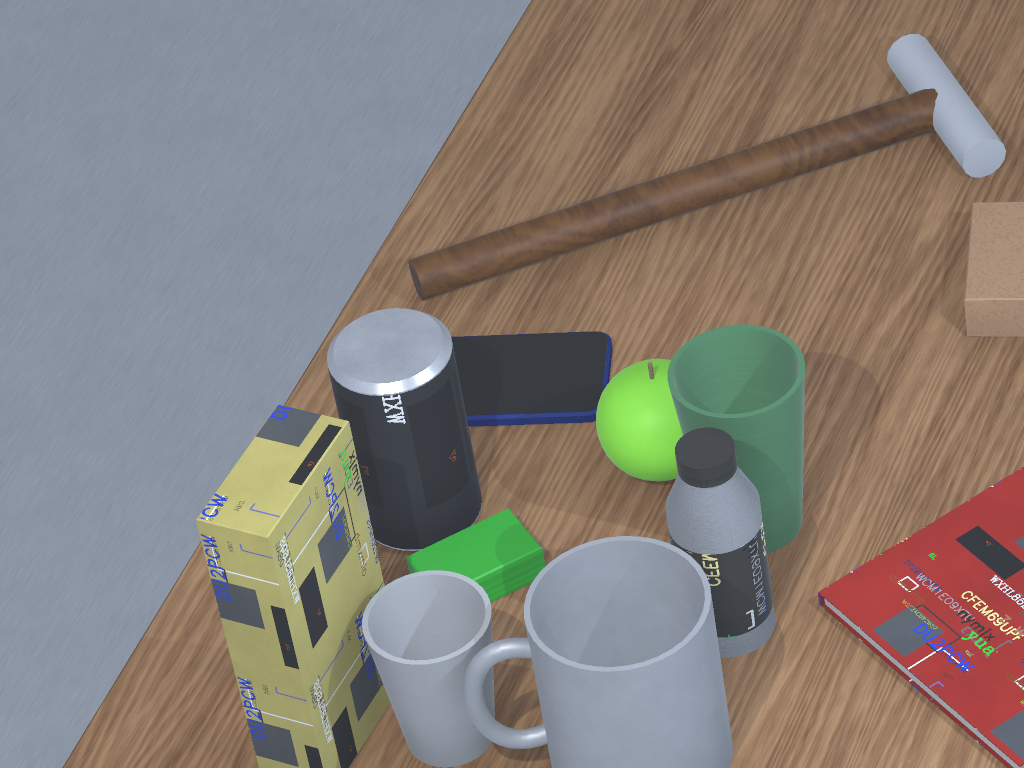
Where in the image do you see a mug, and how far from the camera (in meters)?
(615, 627), 2.119 meters

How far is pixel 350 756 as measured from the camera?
213.8cm

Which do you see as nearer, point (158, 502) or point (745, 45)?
point (745, 45)

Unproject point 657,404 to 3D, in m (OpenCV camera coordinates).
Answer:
(0.077, 0.011, 2.224)

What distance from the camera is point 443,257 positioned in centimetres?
238.5

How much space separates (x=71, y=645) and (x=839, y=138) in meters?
1.031

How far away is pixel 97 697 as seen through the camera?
319.4 centimetres

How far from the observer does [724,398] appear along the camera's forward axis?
7.244ft

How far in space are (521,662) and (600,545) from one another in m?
0.124

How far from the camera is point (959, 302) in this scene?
2.338 meters

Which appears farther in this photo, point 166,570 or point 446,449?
point 166,570

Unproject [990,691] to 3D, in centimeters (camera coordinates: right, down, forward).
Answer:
(23.9, 15.4, 210.7)

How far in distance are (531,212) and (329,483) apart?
43.1cm

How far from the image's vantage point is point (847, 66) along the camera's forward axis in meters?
2.504

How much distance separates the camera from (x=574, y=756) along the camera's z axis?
2.070m

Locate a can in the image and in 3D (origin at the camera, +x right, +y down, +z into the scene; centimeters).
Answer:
(406,426), at (-5.5, 2.2, 218.3)

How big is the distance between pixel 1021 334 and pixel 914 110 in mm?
184

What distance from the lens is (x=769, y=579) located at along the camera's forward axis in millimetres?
2153

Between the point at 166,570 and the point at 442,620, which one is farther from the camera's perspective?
the point at 166,570
